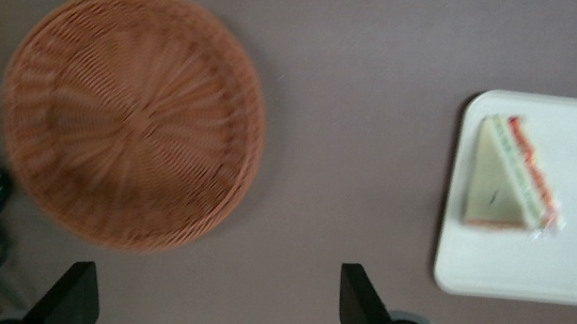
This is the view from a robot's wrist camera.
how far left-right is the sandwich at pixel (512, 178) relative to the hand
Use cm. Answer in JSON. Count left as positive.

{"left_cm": -31.1}

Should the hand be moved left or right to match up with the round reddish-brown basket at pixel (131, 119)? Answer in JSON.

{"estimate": "left"}

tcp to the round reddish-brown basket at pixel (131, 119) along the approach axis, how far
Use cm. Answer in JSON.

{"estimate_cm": 34.1}

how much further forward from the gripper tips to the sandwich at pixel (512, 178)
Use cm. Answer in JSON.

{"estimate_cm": 30.3}

